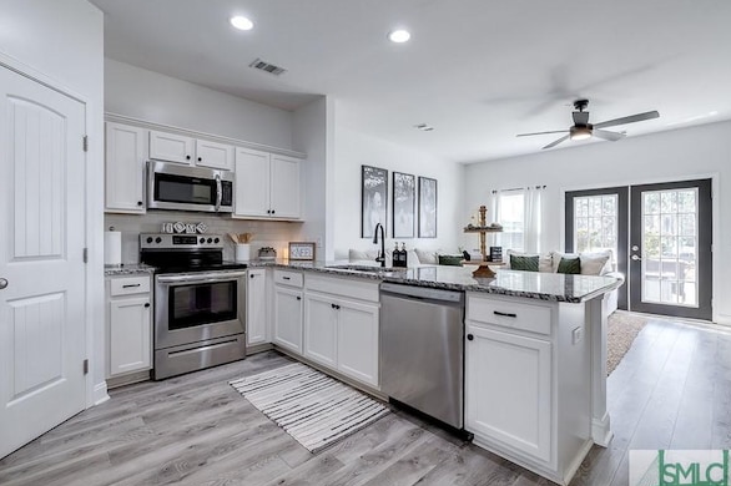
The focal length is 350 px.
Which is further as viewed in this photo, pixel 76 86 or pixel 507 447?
pixel 76 86

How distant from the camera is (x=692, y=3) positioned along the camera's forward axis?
7.94 ft

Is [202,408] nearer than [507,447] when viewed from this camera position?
No

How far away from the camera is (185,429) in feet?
7.06

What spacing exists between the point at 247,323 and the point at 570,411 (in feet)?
8.78

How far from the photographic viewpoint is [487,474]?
1.80 meters

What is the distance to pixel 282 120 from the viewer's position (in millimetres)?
4416

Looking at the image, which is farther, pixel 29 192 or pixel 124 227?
pixel 124 227

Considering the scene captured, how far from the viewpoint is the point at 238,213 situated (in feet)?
12.0

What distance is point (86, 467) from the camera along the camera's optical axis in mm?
1776

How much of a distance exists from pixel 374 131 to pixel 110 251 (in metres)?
3.86

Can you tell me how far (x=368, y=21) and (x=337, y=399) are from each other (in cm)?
277

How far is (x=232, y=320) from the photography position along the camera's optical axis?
3.26 meters

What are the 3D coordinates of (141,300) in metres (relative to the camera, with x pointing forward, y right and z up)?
(2.76, -1.76, -0.45)

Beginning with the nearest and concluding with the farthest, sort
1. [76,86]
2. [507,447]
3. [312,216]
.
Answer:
[507,447]
[76,86]
[312,216]

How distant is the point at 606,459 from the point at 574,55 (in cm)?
305

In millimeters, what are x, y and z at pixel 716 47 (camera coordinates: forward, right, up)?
(3012, 2938, 1638)

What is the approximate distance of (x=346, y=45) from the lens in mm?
2912

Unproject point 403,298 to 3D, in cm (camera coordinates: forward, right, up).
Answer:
(231, 25, -36)

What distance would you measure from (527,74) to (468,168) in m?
4.40

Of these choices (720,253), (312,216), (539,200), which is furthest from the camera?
(539,200)

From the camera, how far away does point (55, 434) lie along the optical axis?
207 centimetres

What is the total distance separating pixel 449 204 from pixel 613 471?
19.5ft
